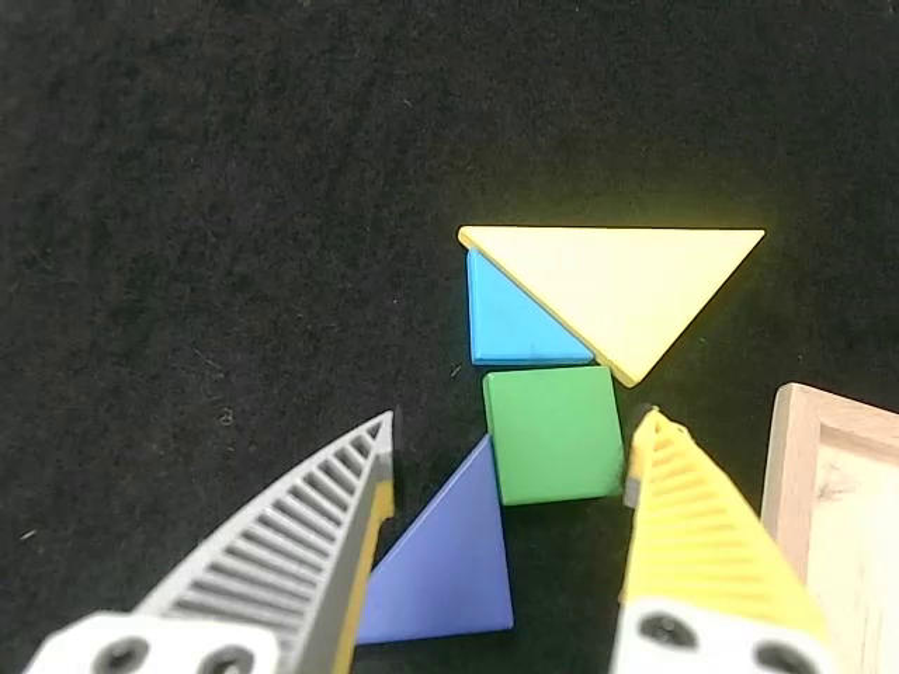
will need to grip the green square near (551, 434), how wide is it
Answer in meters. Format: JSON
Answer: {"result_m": 0.035}
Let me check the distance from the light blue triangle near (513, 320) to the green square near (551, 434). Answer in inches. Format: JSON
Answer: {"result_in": 1.3}
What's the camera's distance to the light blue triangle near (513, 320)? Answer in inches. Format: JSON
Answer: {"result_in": 7.2}
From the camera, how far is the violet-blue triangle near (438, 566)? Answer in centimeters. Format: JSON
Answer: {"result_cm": 15.7}
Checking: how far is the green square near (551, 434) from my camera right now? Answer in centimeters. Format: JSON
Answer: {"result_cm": 17.2}
